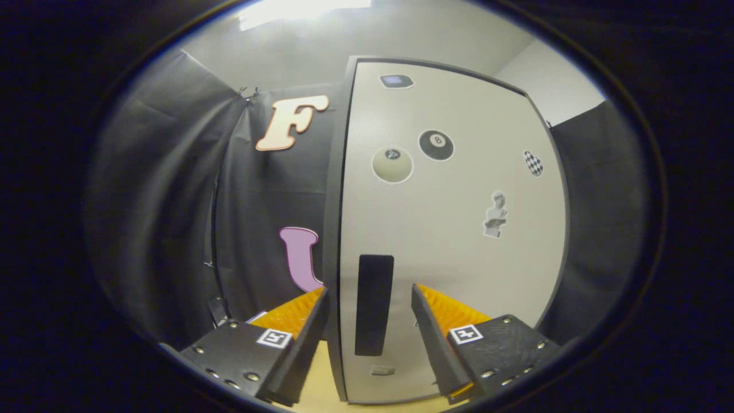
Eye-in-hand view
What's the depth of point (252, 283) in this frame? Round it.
Roughly 59 centimetres.

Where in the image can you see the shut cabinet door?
(447, 229)

